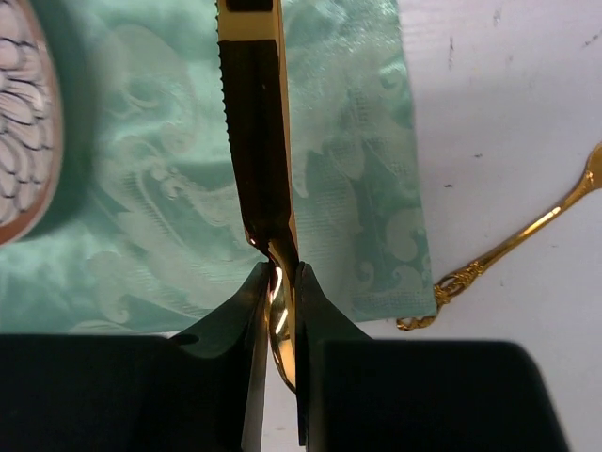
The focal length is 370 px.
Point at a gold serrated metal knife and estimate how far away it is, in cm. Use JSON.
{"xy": [249, 24], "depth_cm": 9.6}
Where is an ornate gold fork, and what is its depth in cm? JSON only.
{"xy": [454, 282], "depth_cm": 23.1}
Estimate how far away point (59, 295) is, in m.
0.27
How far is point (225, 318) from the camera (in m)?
0.09
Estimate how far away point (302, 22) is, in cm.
18.5
